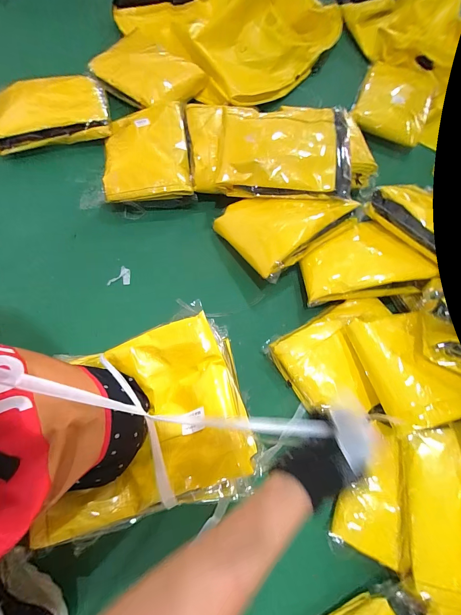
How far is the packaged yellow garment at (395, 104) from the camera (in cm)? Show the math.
Edges: (411, 67), (383, 139)
Physical size ≈ 26.2 cm
Size in the image = √((411 - 383)² + (139 - 67)²) = 77 px
Focal length ≈ 290 px
Distance = focal length × physical size / size in the image = 290 × 26.2 / 77 = 98.7 cm
